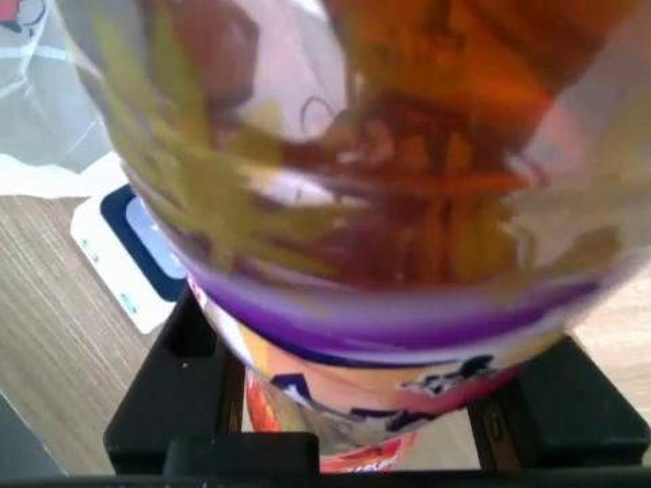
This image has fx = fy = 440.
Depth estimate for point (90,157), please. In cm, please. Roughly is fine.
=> 33 centimeters
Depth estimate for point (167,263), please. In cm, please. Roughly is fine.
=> 29 centimeters
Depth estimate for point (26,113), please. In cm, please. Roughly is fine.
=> 32 centimeters
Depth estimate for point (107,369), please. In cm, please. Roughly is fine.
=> 31 centimeters
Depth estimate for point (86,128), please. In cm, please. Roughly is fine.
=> 34 centimeters
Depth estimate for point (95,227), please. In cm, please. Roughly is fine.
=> 28 centimeters
